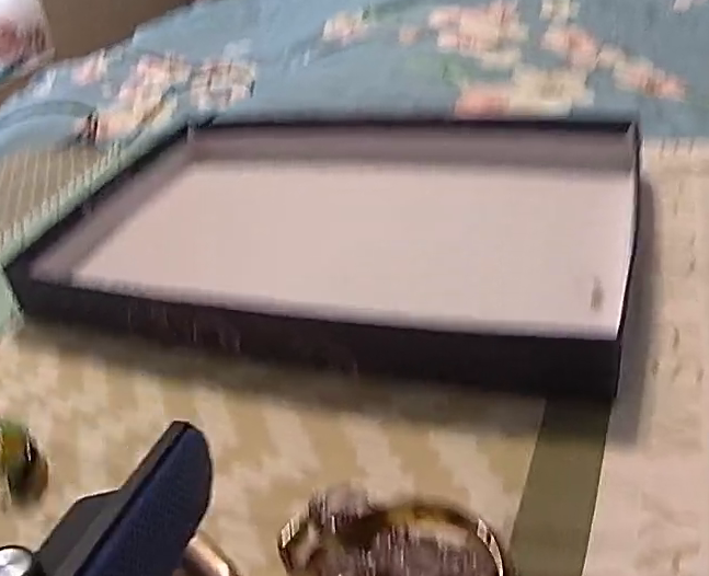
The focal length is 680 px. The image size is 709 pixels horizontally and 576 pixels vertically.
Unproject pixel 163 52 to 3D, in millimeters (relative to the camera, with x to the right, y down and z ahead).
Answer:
(-375, -437, 1192)

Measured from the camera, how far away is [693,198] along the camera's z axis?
31.0 centimetres

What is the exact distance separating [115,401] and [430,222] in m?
0.174

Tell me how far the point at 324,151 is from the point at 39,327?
20.1 cm

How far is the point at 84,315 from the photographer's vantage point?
0.303m

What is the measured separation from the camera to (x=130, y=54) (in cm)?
121.2

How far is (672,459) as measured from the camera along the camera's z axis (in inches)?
7.52

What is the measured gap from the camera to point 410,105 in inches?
24.15

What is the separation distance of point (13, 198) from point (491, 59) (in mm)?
497

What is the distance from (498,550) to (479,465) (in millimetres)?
35

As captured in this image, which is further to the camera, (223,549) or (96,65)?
(96,65)

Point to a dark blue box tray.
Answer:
(622, 242)

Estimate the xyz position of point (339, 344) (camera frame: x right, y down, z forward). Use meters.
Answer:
(-0.006, 0.020, 0.245)

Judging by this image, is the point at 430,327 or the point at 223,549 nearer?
the point at 223,549

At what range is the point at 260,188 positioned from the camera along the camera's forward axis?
1.324 feet

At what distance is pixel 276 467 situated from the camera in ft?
0.740

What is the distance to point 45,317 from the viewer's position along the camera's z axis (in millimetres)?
321

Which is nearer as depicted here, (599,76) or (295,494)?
(295,494)
